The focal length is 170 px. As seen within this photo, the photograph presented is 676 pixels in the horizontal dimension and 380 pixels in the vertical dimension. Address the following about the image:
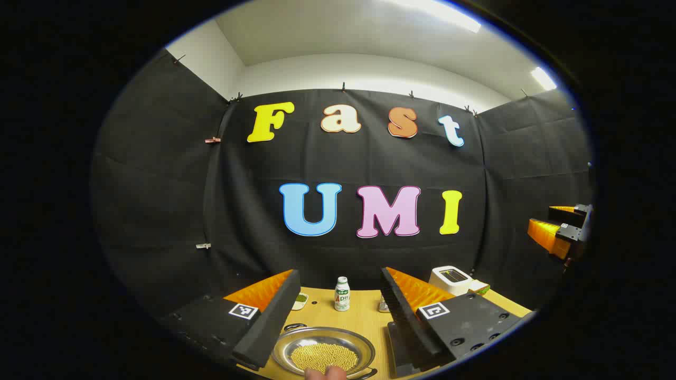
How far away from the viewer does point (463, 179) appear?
878 millimetres

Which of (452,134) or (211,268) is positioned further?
(452,134)

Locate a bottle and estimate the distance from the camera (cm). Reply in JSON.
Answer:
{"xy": [343, 294], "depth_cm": 55.2}

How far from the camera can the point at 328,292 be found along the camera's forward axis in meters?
0.734

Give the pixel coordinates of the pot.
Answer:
[321, 349]

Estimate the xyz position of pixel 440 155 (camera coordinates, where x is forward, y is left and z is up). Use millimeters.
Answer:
(888, -636, 263)

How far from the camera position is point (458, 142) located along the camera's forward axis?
892mm

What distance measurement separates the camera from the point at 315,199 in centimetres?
87.2

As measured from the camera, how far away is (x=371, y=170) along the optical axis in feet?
2.911

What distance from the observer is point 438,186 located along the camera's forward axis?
874 mm

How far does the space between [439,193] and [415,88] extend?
1.017 metres

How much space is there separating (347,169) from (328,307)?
30.87 inches

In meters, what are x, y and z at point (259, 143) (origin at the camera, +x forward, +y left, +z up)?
(0.884, 0.463, 0.332)

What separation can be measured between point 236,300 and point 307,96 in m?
1.155

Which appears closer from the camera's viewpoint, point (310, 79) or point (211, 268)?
point (211, 268)

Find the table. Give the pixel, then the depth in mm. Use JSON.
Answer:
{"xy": [364, 316], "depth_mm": 505}

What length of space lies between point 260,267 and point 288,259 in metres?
0.198

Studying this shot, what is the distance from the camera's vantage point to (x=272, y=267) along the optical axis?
834mm

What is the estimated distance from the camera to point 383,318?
47.3cm

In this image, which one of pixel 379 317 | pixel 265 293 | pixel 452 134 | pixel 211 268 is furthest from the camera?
pixel 452 134
